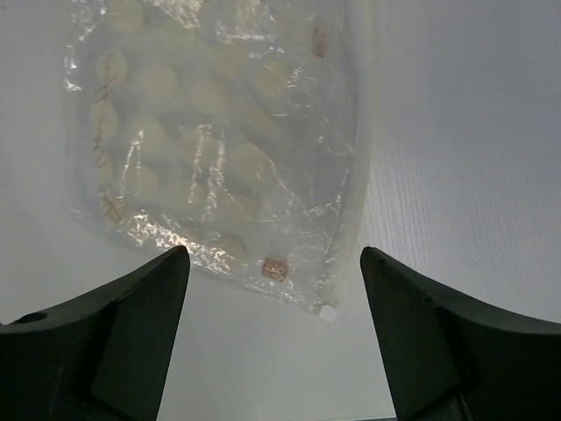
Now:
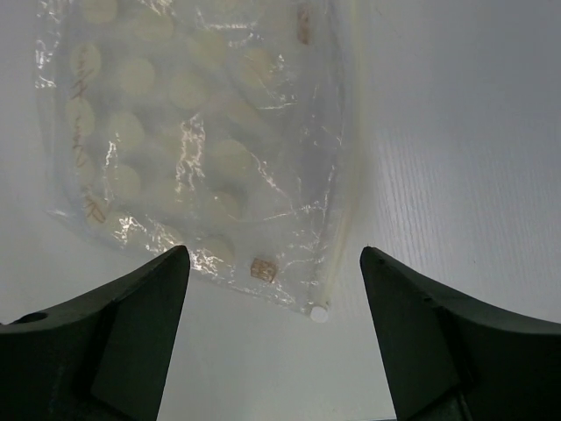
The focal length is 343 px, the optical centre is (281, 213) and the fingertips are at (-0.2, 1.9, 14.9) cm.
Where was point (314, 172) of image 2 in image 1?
[327, 176]
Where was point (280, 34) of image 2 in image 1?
[297, 47]
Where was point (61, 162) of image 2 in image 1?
[81, 163]
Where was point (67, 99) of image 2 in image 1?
[91, 102]
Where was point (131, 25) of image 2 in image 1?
[155, 35]
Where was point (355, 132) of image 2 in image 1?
[366, 139]
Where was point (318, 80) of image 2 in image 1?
[332, 90]
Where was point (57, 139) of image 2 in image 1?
[79, 141]
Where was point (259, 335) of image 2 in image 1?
[268, 333]
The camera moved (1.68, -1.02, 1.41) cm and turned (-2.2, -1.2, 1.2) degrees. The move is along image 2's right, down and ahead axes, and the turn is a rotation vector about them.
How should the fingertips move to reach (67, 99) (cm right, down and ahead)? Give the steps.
Same point in image 1: (91, 102)
Lens distortion: small, but the shift is too small to rely on once the turn is undone
Depth ≈ 28.8 cm
Right of the camera ≈ -18.3 cm
Down from the camera ≈ -9.7 cm
From the fingertips = (right, down, depth) − fingertips = (-18.3, -9.7, 28.8) − (-0.2, 1.9, 14.9) = (-18.1, -11.6, 13.9) cm
Is that point where the fingertips would close? no
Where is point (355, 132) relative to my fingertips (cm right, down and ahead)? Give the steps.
Same point in image 1: (366, 139)
Lens distortion: small
Without the rotation = (366, 139) rotated by (2.2, 1.2, -1.2) degrees = (373, 123)
Parallax in x = 373 − 355 = 18 px
Pixels from centre = 373 − 281 = 92 px
Depth = (focal length × move right − pixels from centre × move ahead) / parallax = (343 × 1.68 − 92 × 1.41) / 18 = (576.24 − 129.72) / 18 = 446.52 / 18 = 24.8 cm
Right of the camera = (x − centre x) × depth / focal length = (355 − 281) × 24.8 / 343 = 5.4 cm
Down from the camera = (y − centre y) × depth / focal length = (132 − 213) × 24.8 / 343 = -5.9 cm
From the fingertips = (right, down, depth) − fingertips = (5.4, -5.9, 24.8) − (-0.2, 1.9, 14.9) = (5.6, -7.8, 9.9) cm
Is that point where the fingertips would close? no
